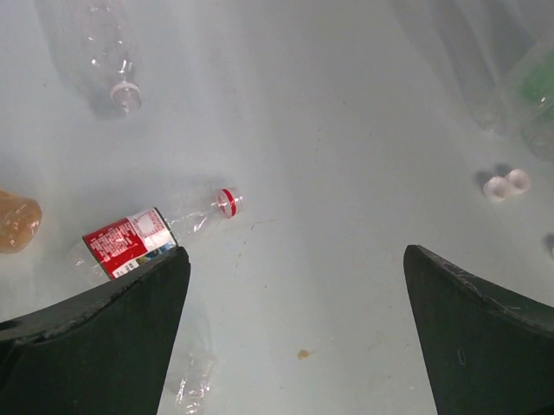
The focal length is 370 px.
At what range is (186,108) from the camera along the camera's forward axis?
45.9 cm

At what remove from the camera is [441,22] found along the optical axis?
576 millimetres

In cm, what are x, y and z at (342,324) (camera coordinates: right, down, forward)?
(6.8, 12.1, 38.0)

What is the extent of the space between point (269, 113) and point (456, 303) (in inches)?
15.95

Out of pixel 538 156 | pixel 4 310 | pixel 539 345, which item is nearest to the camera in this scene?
pixel 539 345

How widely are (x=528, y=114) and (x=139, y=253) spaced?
0.485 metres

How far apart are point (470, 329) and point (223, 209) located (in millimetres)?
334

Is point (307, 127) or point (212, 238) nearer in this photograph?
point (212, 238)

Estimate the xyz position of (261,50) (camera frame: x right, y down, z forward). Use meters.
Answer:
(-0.020, -0.214, 0.509)

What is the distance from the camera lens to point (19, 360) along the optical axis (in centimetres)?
6.4

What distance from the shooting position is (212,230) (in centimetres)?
40.3

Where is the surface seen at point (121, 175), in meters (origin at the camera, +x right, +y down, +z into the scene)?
(-0.169, -0.035, 0.417)

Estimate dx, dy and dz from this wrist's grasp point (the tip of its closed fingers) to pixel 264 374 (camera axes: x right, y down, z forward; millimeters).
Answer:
(-18, 142, 206)

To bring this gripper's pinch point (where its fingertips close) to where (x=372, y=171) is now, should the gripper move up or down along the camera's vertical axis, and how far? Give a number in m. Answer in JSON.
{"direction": "up", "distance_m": 0.062}

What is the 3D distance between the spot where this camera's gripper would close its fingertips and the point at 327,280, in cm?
25.8

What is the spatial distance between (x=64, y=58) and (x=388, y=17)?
45.6cm

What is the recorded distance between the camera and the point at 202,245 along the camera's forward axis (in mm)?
395

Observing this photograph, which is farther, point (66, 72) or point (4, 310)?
point (66, 72)

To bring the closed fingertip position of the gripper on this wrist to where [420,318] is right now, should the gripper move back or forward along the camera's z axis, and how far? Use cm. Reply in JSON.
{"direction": "back", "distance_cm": 2.4}

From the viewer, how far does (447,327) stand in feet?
0.333

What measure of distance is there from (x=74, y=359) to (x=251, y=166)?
0.369m

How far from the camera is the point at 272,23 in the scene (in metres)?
0.530

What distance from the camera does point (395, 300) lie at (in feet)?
1.296

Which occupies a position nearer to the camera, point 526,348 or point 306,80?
point 526,348

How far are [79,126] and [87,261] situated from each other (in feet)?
0.589

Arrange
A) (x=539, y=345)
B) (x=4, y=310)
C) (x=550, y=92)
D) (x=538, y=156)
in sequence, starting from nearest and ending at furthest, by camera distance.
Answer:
(x=539, y=345) → (x=4, y=310) → (x=550, y=92) → (x=538, y=156)

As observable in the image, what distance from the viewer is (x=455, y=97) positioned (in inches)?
20.38
